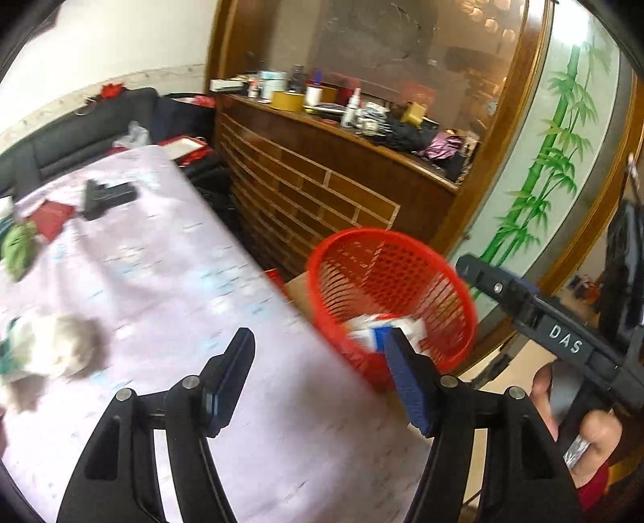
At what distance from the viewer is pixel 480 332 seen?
54.1 centimetres

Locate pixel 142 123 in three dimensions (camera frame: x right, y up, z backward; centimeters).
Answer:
(-94.4, 76.5, -88.4)

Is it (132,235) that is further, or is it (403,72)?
(403,72)

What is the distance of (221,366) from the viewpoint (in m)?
0.082

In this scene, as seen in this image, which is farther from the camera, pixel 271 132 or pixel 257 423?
pixel 271 132

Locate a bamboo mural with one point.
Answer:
[563,132]

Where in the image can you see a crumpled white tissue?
(56, 349)

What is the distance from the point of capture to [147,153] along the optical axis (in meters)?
0.456

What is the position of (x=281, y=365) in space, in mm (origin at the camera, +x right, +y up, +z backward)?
(-35, -89, -211)

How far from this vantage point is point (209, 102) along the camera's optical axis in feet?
3.155

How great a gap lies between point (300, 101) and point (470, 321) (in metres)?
0.707

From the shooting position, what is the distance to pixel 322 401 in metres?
0.193

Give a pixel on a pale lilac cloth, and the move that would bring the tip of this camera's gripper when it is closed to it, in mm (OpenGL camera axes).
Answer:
(168, 281), offset (-173, 20, -113)

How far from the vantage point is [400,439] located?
0.176 m

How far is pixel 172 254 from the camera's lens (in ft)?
0.888

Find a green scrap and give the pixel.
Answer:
(18, 249)

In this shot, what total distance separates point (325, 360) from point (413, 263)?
0.200 m

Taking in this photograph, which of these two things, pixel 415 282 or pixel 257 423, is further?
pixel 415 282

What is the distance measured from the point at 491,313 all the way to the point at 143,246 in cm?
81.1

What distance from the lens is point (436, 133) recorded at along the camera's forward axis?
45.6cm

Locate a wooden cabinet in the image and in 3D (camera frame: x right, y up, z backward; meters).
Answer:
(322, 193), at (0.004, 0.208, -0.666)

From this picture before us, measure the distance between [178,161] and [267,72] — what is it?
0.515m
